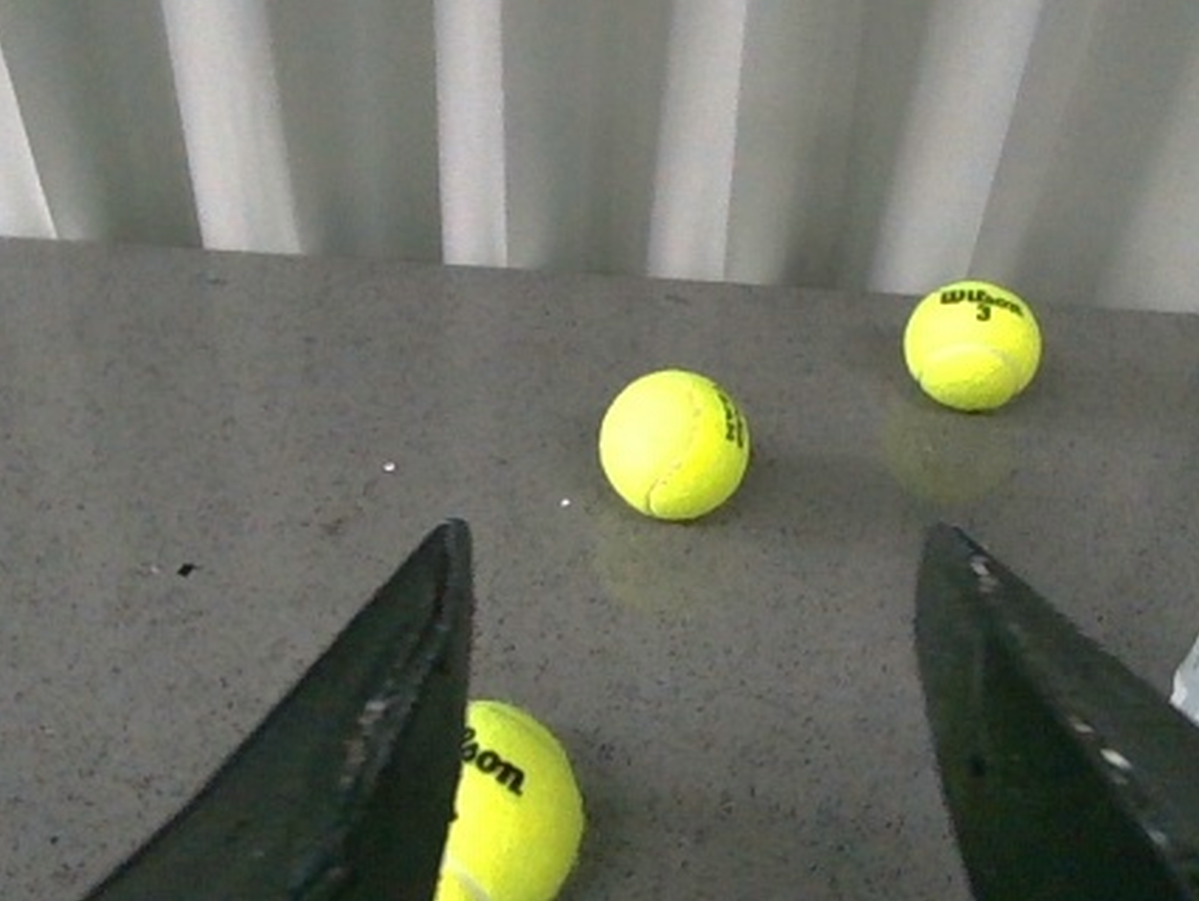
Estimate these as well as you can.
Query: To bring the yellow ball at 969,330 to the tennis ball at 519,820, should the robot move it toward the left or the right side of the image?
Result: Left.
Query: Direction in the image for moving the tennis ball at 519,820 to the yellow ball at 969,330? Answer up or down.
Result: Up.
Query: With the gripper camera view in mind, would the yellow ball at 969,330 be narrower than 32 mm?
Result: No.
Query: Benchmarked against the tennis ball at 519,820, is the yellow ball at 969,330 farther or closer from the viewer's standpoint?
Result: Farther.
